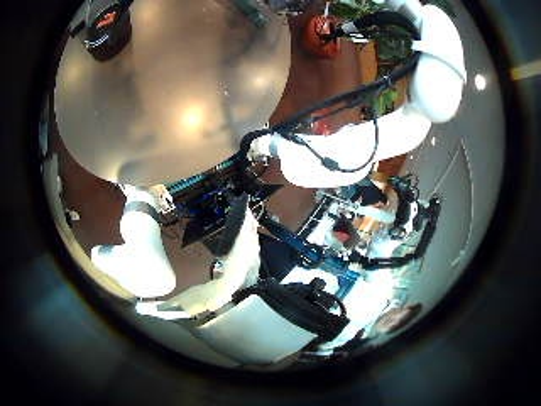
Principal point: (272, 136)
Question: What's the z-distance of the point at <196, 122> from the camera?
Answer: 0.296 metres.

Question: What's the distance from my viewpoint to the point at <161, 173>?
Answer: 0.245 metres.

Question: How far away does the point at <188, 168> sit from the point where this was shot?
Answer: 0.295 metres.

Question: How far into the scene is the point at <191, 44>, counting from the camera?
Answer: 0.243 metres.

Question: Give me the depth of the point at <168, 71>.
Answer: 0.223 metres.

Question: Now find how far the point at <169, 70> is from the point at <168, 71>.
Answer: 0.006 metres.

Question: How much is the distance from the point at <196, 122> to the point at <190, 126>?
Answer: 0.019 metres.

